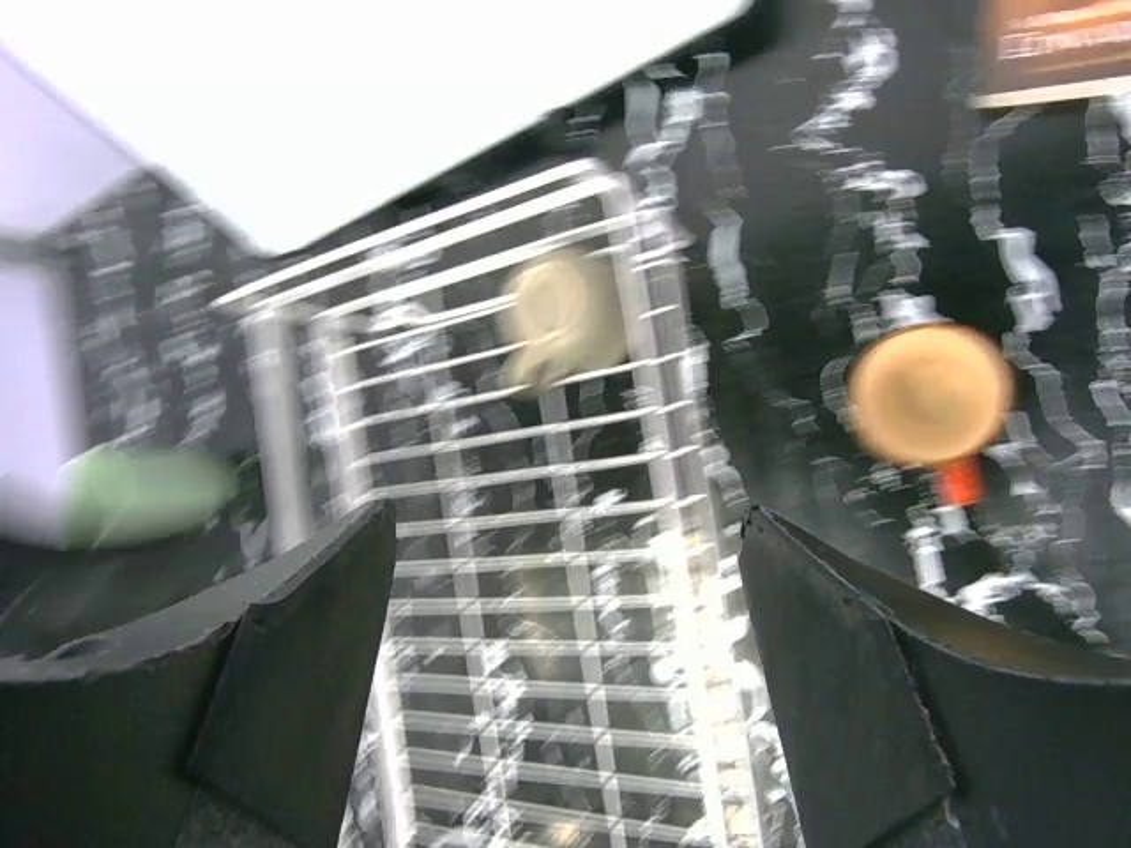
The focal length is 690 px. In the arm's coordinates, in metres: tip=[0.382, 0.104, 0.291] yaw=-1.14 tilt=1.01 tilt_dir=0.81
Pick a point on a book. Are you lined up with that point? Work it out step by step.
Book: pixel (1050, 52)
Going straight down, the gripper lands at: (820, 482)
Offset right in the image ≈ 0.113 m
Offset up in the image ≈ 0.205 m
Image right, in the arm's axes = (cos(yaw), sin(yaw)) = (cos(-1.14), sin(-1.14)) = (0.418, -0.909)
Image up, in the arm's axes = (-sin(yaw), cos(yaw)) = (0.909, 0.418)
Move = offset right · image right + offset up · image up = 0.113 · (0.418, -0.909) + 0.205 · (0.909, 0.418) = (0.234, -0.017) m
New position = tip + move = (0.382, 0.104) + (0.234, -0.017) = (0.616, 0.087) m
Distance to move = √(0.234² + (-0.017)²) = 0.235 m
Lined up (within 0.02 m)? 0.235 ≥ 0.02, so no
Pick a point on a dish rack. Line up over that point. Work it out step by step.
Dish rack: pixel (555, 705)
Going straight down, the gripper lands at: (820, 482)
Offset right in the image ≈ -0.178 m
Offset up in the image ≈ -0.156 m
Image right, in the arm's axes = (cos(yaw), sin(yaw)) = (cos(-1.14), sin(-1.14)) = (0.418, -0.909)
Image up, in the arm's axes = (-sin(yaw), cos(yaw)) = (0.909, 0.418)
Move = offset right · image right + offset up · image up = -0.178 · (0.418, -0.909) + (-0.156) · (0.909, 0.418) = (-0.216, 0.097) m
New position = tip + move = (0.382, 0.104) + (-0.216, 0.097) = (0.166, 0.201) m
Distance to move = √((-0.216)² + 0.097²) = 0.237 m
Lined up before the move (within 0.02 m)? 0.237 ≥ 0.02, so no
